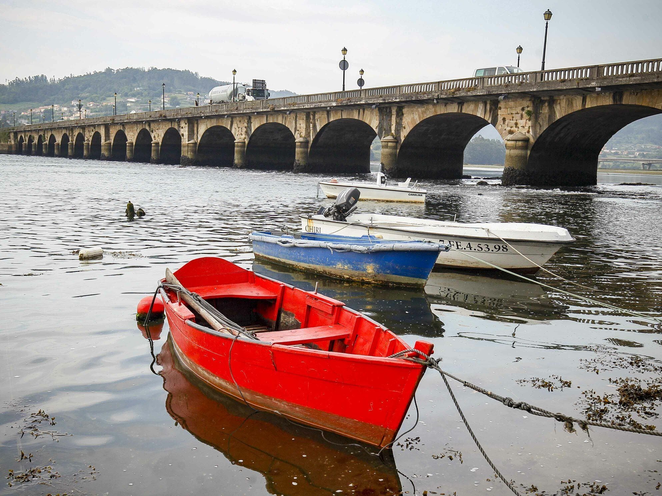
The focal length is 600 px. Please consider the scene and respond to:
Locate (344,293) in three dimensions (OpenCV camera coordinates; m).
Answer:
(0.24, 0.83, 10.77)

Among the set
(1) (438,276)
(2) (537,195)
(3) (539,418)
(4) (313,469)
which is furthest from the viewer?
(2) (537,195)

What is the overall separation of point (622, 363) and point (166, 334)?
5.79 metres

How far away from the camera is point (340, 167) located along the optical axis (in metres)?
57.0

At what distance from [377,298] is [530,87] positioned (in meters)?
25.8

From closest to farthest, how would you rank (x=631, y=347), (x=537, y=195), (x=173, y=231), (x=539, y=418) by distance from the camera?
(x=539, y=418) < (x=631, y=347) < (x=173, y=231) < (x=537, y=195)

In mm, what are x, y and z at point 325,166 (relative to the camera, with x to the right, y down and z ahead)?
(-524, -7545, 55284)

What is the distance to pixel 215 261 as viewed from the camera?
863 cm

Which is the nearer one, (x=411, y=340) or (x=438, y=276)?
(x=411, y=340)

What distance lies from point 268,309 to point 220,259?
126 cm

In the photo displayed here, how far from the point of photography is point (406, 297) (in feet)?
34.4

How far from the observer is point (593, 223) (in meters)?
20.7

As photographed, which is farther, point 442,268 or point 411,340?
point 442,268

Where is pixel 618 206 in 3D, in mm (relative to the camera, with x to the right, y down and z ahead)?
(13084, -1911, 27467)

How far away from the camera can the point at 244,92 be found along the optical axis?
228 feet

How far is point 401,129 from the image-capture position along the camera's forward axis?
41906mm

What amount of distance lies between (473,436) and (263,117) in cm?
5293

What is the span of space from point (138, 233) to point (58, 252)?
342cm

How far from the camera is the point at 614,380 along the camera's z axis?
21.6ft

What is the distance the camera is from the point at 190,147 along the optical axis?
215ft

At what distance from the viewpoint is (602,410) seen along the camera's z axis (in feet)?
18.9

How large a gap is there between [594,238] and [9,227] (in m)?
16.7
